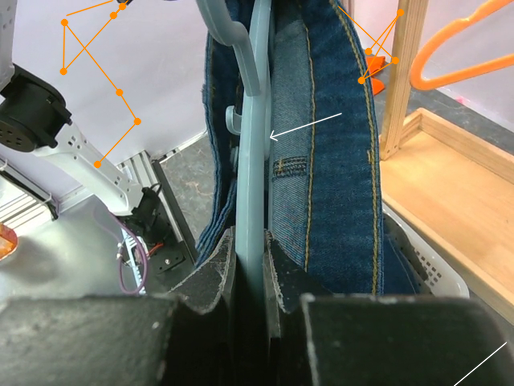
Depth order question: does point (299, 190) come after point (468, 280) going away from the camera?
no
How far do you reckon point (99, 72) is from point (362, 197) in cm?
76.4
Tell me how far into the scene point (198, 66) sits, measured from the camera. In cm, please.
84.0
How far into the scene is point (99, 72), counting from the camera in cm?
73.7
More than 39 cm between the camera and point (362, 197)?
no
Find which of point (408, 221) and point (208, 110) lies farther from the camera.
point (408, 221)
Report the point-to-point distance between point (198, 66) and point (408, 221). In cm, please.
64.3
